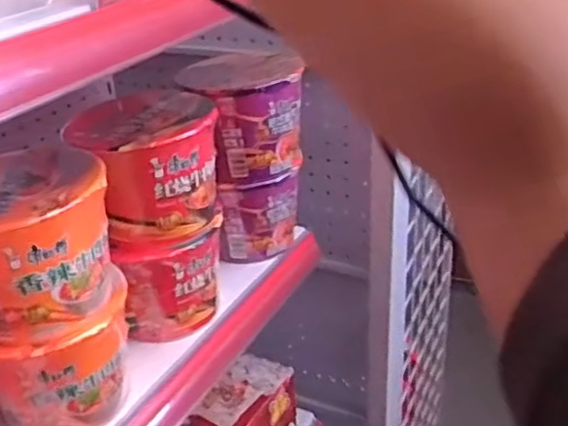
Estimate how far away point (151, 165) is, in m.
0.514
